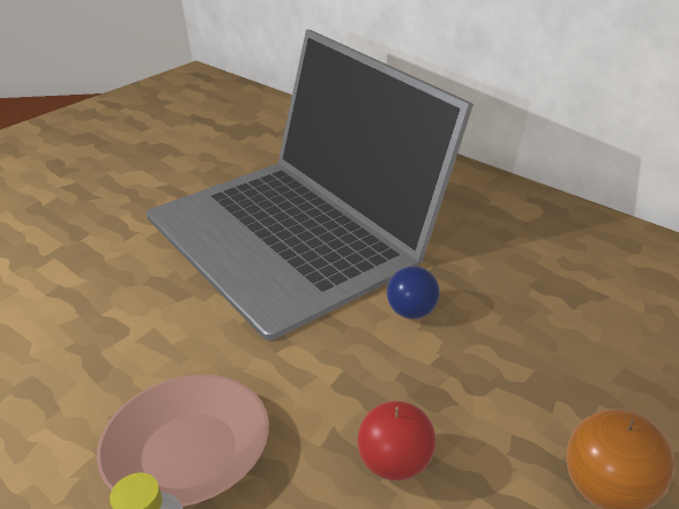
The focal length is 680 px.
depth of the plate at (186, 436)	24.0 in.
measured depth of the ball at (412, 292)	27.3 in.
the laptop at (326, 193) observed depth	36.3 in.
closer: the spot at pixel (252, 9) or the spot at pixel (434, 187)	The spot at pixel (434, 187).
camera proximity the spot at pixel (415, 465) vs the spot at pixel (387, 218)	The spot at pixel (415, 465).
